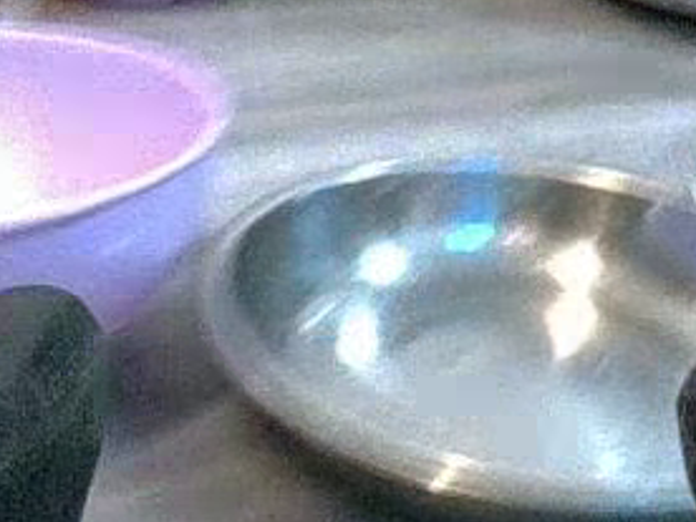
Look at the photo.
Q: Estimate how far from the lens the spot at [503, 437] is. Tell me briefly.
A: The spot at [503, 437] lies at roughly 9.4 in from the camera.
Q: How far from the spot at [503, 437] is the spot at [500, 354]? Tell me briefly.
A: Going straight from the spot at [500, 354] to the spot at [503, 437] covers 1.3 in.
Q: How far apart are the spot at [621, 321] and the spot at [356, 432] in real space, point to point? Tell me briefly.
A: Going straight from the spot at [621, 321] to the spot at [356, 432] covers 4.1 in.
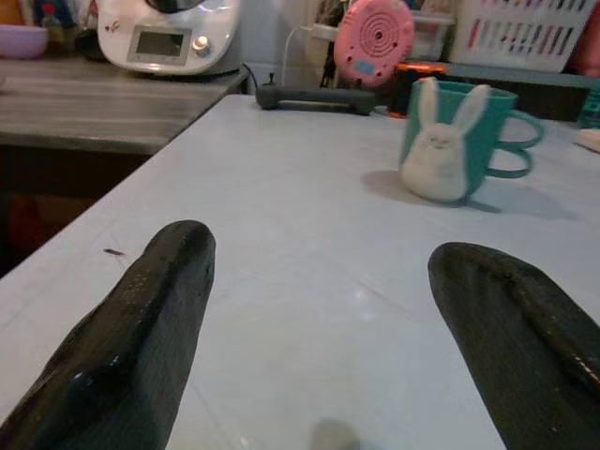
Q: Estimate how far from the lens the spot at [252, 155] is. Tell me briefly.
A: The spot at [252, 155] lies at roughly 16.4 in from the camera.
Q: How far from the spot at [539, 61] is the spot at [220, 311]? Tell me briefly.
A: Going straight from the spot at [220, 311] to the spot at [539, 61] covers 30.3 in.
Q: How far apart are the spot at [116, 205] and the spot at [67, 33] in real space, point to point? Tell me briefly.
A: Going straight from the spot at [116, 205] to the spot at [67, 33] covers 36.9 in.
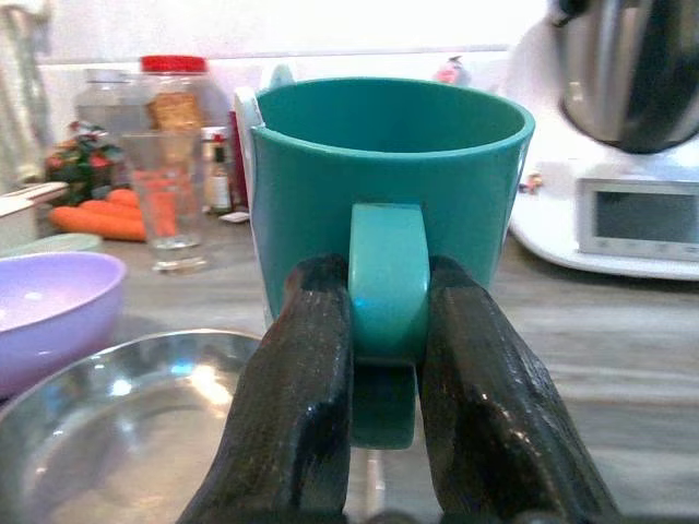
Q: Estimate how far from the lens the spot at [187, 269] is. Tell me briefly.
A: The spot at [187, 269] lies at roughly 19.0 in from the camera.
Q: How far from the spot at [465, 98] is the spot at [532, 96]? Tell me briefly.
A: Going straight from the spot at [532, 96] to the spot at [465, 98] covers 16.6 in.
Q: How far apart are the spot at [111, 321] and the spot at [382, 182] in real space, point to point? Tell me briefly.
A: Going straight from the spot at [111, 321] to the spot at [382, 182] covers 10.1 in.
